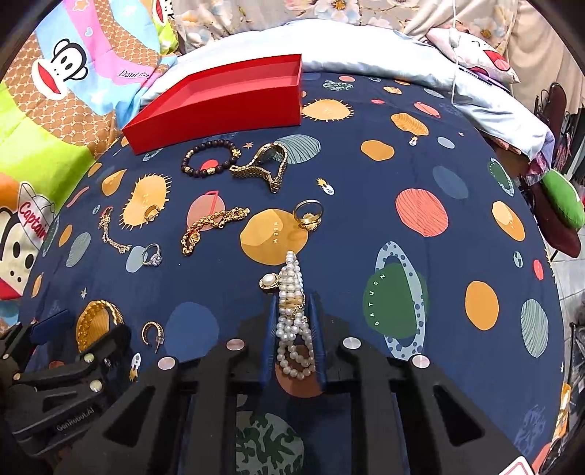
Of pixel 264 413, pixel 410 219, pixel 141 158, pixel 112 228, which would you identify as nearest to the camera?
pixel 264 413

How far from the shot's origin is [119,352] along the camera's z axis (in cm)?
10.2

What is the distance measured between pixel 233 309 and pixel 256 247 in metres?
0.044

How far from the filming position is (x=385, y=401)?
0.048 metres

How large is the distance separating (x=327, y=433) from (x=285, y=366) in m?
0.045

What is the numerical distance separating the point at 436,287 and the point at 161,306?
0.182 meters

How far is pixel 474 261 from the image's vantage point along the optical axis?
127 mm

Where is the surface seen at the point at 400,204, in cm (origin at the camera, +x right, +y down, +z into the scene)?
(8.1, -3.2, 15.9)

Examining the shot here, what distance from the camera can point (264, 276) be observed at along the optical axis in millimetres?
135

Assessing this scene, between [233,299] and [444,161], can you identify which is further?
[444,161]

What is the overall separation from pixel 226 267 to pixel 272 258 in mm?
32

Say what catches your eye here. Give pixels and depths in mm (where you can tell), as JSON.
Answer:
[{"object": "open red box", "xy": [219, 104], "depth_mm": 201}, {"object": "white pearl bracelet", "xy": [293, 318]}, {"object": "gold stone ring", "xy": [309, 216]}, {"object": "gold link bracelet", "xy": [203, 223]}]

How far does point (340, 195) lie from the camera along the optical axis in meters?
0.168

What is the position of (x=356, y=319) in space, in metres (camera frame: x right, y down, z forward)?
(0.035, 0.041, 0.119)

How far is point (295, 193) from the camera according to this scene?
0.173m

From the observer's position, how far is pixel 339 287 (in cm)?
13.0

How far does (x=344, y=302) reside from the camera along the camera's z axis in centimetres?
12.4
